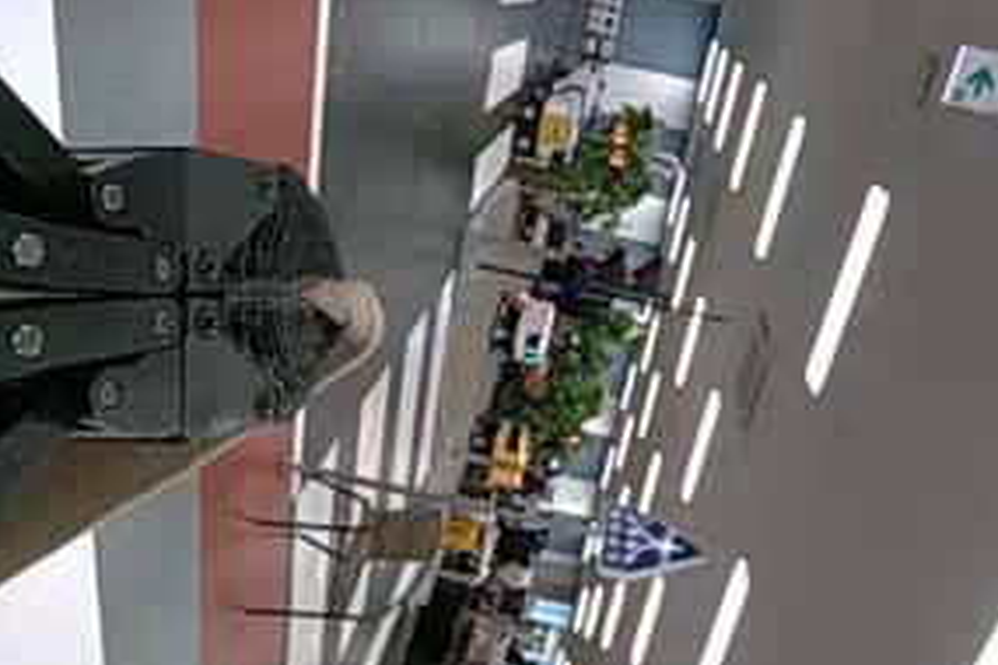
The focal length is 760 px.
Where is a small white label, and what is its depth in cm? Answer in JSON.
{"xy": [985, 71], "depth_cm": 286.9}
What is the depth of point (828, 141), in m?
5.48
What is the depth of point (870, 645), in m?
3.22
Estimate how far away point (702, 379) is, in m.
8.43
